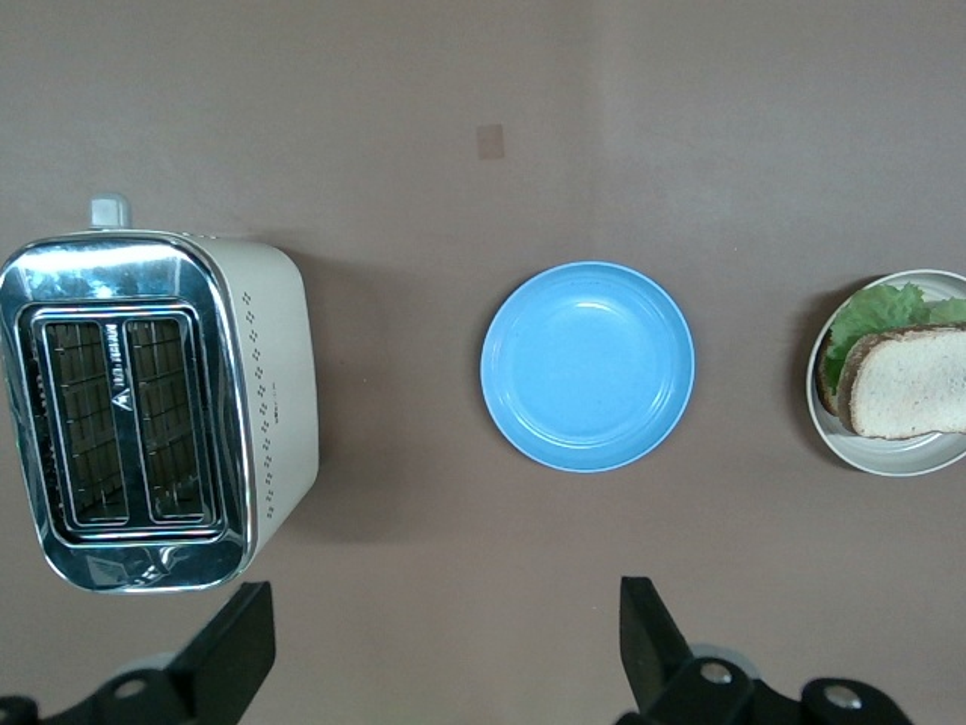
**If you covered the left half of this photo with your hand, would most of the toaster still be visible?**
no

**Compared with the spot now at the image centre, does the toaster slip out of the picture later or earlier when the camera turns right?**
earlier

